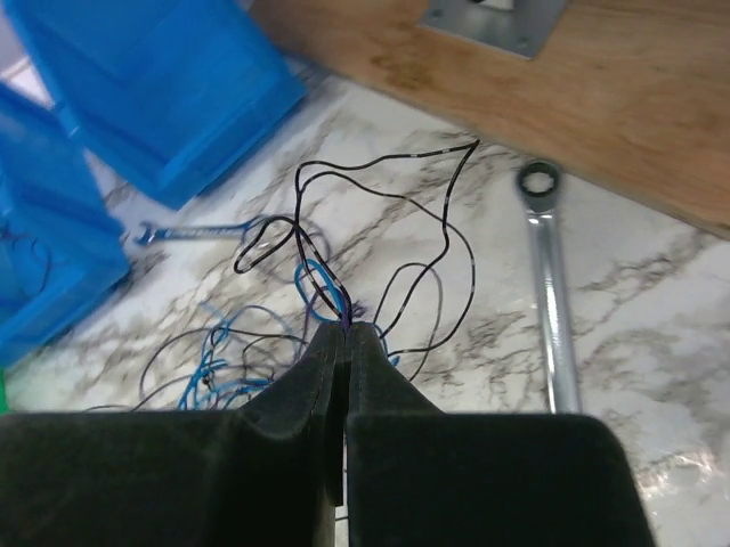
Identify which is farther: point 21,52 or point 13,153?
point 21,52

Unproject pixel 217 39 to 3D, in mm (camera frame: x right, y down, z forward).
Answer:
(-150, -236, 441)

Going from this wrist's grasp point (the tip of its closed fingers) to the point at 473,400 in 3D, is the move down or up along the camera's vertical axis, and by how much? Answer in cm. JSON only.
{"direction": "down", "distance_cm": 6.4}

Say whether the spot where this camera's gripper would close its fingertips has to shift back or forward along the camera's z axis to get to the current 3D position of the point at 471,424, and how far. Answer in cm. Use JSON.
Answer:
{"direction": "back", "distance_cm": 11.6}

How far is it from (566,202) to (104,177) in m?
0.434

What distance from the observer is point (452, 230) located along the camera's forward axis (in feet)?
1.077

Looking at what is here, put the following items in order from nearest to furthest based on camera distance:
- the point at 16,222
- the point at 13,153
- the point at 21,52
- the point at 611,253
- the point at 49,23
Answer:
the point at 611,253 < the point at 16,222 < the point at 13,153 < the point at 49,23 < the point at 21,52

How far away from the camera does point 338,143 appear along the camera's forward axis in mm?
375

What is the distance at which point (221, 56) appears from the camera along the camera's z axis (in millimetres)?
435

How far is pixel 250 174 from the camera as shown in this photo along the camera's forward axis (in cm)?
39.6

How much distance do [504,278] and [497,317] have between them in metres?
0.027

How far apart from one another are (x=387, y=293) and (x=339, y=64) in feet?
0.661

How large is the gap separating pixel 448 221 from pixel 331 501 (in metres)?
0.276

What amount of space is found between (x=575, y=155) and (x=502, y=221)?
0.211ft

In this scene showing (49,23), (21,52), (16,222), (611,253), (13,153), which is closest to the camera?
(611,253)

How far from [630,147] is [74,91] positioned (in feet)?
1.347

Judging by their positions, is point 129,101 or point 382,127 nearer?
point 382,127

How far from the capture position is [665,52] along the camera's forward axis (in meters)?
0.295

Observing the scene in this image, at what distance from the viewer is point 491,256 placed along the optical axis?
12.43 inches

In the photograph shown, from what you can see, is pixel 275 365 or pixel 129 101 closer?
pixel 275 365

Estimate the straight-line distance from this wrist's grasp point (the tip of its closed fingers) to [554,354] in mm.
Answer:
187

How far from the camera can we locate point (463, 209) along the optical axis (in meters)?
0.329

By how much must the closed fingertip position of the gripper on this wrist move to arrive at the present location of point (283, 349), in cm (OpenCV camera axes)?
(-6.0, 3.8, 20.1)

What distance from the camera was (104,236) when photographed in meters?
0.397

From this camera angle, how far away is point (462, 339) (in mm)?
310

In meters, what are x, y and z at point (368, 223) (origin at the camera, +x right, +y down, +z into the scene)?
(0.001, -0.041, 0.351)

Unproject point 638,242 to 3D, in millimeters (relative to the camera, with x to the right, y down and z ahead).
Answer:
(175, -22, 288)
